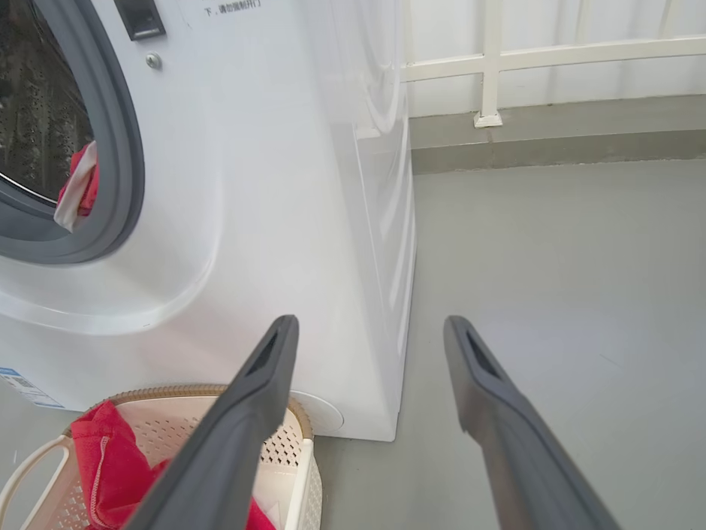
What distance separates the white railing located at column 554, row 52 from the surface at column 598, row 190? [cm] Leave out the unit. Write "None" for anything that's not in the picture. Answer: 40.4
Is it the surface at column 333, row 445 or the surface at column 307, row 398 that's closer to the camera? Answer: surface at column 307, row 398
At which pixel can you see the machine, and how far away, in cm? Write "None" for anything that's not in the picture. Answer: column 270, row 221, 26.5 centimeters
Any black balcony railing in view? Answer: No
The surface at column 300, row 254 — depth? [cm] Leave out the unit. Answer: 27.9
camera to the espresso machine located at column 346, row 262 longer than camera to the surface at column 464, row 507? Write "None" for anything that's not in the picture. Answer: None
